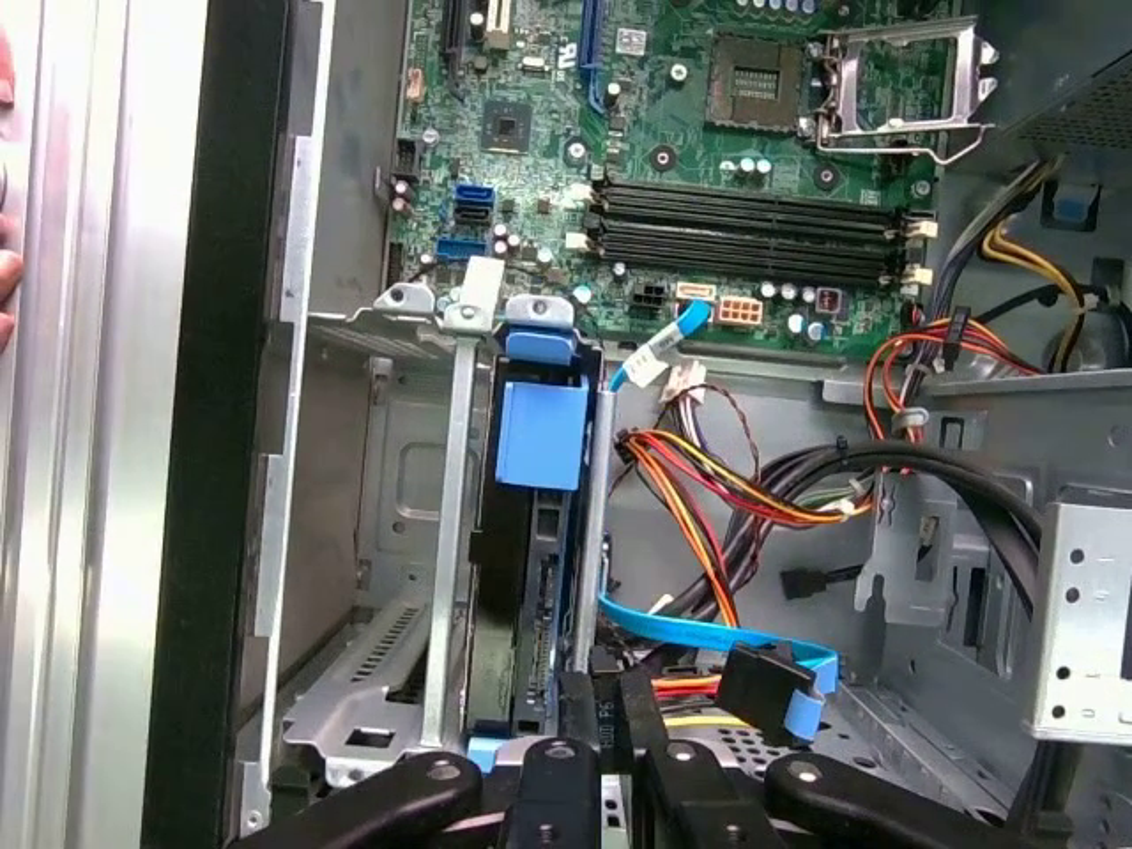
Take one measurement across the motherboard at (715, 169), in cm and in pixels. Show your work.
Physical size ~ 24.6 cm
Edges: (396, 151), (934, 182)
Apparent size = sqrt((934 - 396)**2 + (182 - 151)**2) = 539 px
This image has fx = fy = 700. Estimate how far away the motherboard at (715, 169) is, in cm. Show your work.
Distance = focal length * physical size / apparent size = 700 * 24.6 / 539 = 31.9 cm
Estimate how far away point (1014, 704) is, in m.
0.235
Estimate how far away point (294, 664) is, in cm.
23.7
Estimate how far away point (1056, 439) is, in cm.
22.8
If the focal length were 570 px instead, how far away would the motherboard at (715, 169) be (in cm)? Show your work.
Distance = focal length * physical size / apparent size = 570 * 24.6 / 539 = 26.0 cm
